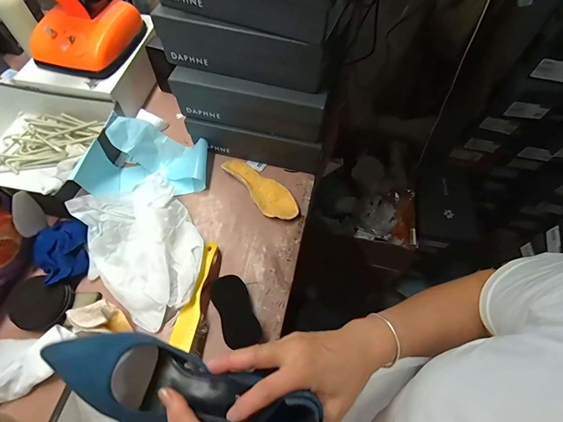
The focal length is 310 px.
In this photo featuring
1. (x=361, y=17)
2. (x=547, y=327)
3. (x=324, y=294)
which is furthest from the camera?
(x=324, y=294)

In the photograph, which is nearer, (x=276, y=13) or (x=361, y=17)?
(x=276, y=13)

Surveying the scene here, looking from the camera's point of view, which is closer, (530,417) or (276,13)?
(530,417)

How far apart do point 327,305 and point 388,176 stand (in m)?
0.562

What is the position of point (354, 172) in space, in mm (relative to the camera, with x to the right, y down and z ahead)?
(253, -133, 1095)

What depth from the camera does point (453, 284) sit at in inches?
15.16

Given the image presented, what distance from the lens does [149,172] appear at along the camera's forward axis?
696 millimetres

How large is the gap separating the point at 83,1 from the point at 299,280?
3.360 ft

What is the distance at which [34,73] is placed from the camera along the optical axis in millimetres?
690

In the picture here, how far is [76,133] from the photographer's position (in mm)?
722

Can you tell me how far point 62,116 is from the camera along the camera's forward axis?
0.751 m

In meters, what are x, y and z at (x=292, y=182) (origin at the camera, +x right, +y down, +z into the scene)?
(0.025, -0.064, 0.701)

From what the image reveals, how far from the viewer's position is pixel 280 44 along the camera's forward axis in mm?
507

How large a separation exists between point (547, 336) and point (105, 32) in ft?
2.767

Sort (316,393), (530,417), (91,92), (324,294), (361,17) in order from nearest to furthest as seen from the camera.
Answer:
(530,417) < (316,393) < (91,92) < (361,17) < (324,294)

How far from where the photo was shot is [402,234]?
3.289 feet

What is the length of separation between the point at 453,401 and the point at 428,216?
92.2 cm

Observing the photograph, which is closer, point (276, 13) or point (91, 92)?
point (276, 13)

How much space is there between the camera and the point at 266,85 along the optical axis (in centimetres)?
57.9

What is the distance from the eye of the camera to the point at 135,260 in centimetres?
59.5

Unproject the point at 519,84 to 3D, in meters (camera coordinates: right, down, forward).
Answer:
(0.633, -0.336, 0.836)

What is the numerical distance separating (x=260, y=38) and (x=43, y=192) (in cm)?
47.2

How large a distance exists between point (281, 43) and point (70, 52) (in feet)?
1.566
